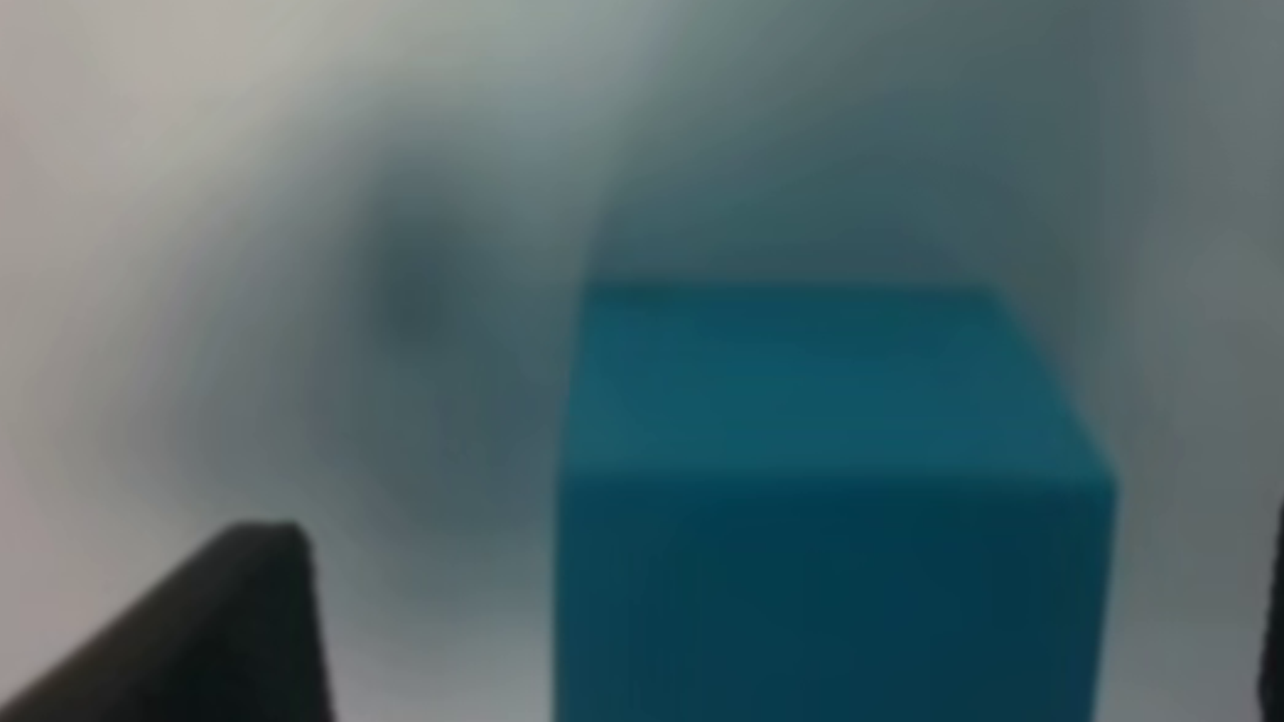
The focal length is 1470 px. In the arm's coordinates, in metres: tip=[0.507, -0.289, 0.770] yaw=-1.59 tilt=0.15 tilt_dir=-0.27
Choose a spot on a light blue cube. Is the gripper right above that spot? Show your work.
Light blue cube: at (826, 519)
Where the gripper would land: (779, 587)
Gap right in the image: about 0.003 m
Gap up in the image: about 0.011 m
Image right, in the arm's axes = (cos(yaw), sin(yaw)) = (cos(-1.59), sin(-1.59)) = (-0.019, -1.000)
Image up, in the arm's axes = (-sin(yaw), cos(yaw)) = (1.000, -0.019)
Move = gap right * image right + gap up * image up = 0.003 * (-0.019, -1.000) + 0.011 * (1.000, -0.019) = (0.011, -0.003) m
New position = tip + move = (0.507, -0.289) + (0.011, -0.003) = (0.518, -0.292) m
Length of the move = sqrt(0.011^2 + (-0.003)^2) = 0.011 m
Lined up (within 0.02 m)? 0.011 < 0.02, so yes
